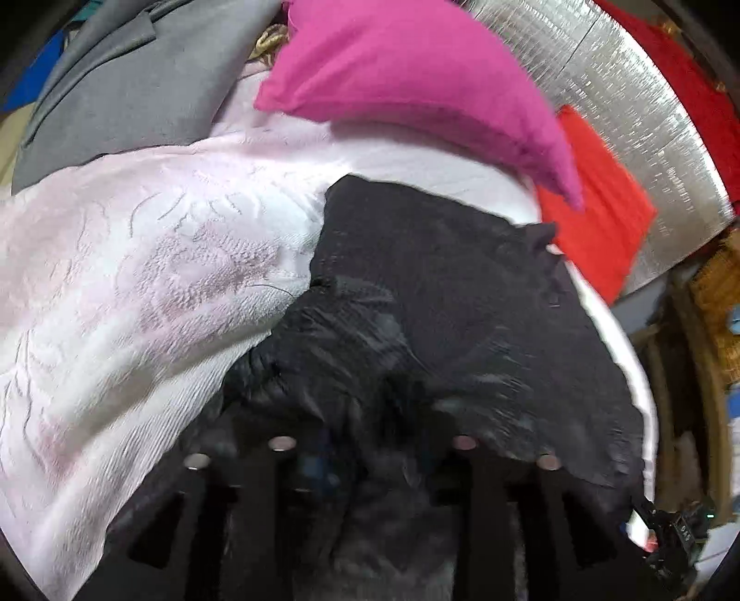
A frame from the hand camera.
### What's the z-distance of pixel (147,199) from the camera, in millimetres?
About 149mm.

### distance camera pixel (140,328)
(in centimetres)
About 11.1cm.

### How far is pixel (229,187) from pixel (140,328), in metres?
About 0.132m.

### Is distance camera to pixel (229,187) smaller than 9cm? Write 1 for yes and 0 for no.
0

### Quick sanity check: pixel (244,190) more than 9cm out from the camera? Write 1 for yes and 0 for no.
1

